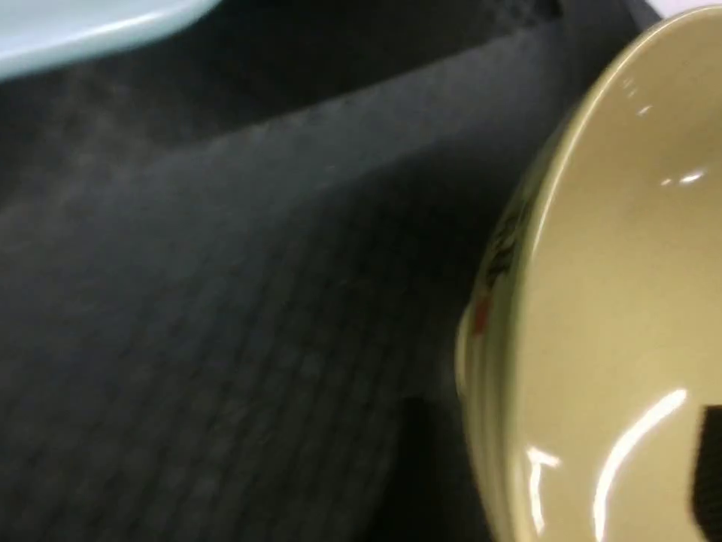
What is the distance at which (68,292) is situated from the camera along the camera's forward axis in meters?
0.166

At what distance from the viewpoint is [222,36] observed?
0.623ft

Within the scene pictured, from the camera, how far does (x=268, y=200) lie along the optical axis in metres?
0.200

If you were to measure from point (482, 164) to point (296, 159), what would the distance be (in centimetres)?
7.6

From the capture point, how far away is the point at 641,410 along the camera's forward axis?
11.39 inches

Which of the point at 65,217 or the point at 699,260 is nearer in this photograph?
the point at 65,217

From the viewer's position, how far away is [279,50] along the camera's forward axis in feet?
0.660

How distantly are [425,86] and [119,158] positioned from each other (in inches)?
4.28

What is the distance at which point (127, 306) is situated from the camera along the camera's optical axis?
0.576ft

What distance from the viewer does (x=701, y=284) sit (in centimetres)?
29.0

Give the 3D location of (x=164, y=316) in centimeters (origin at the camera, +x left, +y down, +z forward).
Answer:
(5.3, 1.2, 18.2)

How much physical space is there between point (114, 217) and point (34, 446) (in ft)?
0.195

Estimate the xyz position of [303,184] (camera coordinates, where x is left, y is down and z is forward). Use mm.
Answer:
(18, -26, 208)

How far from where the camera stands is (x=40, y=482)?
0.520ft

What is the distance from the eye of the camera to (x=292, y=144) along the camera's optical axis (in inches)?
8.07

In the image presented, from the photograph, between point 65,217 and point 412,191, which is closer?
point 65,217

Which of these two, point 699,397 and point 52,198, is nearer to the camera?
point 52,198

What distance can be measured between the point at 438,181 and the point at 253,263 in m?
0.076

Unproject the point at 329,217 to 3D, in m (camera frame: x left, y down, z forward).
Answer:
(0.010, -0.017, 0.214)

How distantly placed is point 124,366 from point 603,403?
0.633 feet

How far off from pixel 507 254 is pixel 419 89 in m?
0.096
